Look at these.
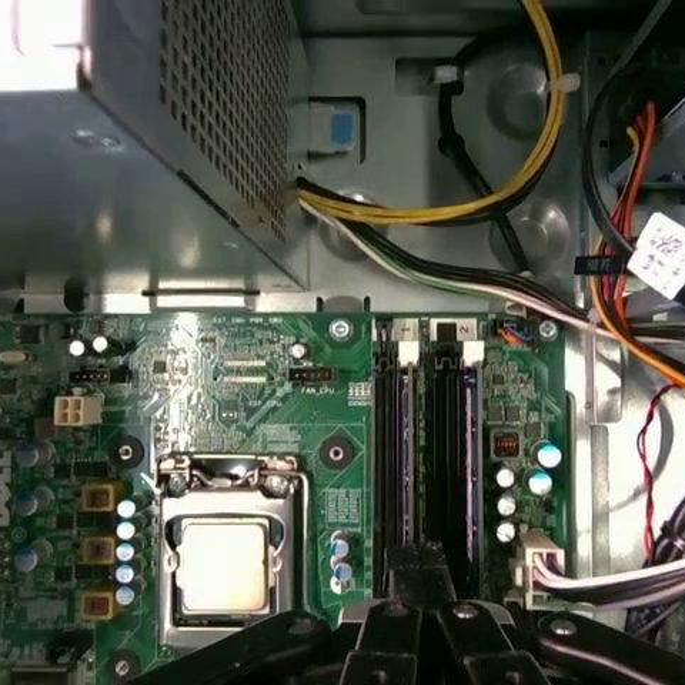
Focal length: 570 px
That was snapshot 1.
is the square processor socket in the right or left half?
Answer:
left
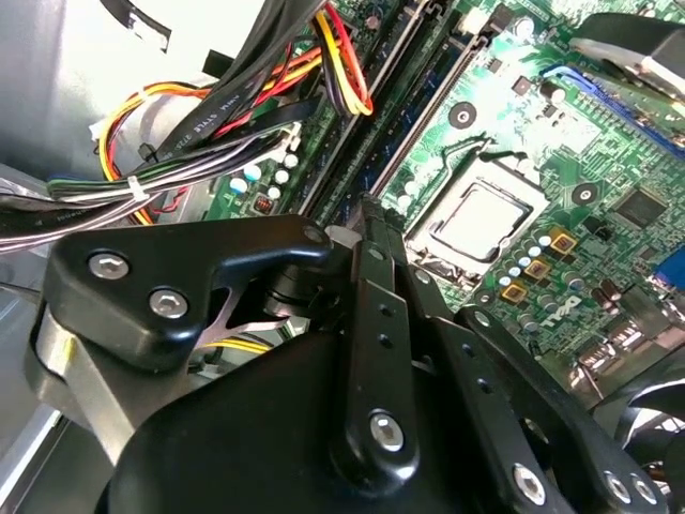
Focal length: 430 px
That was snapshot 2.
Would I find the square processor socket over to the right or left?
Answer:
right
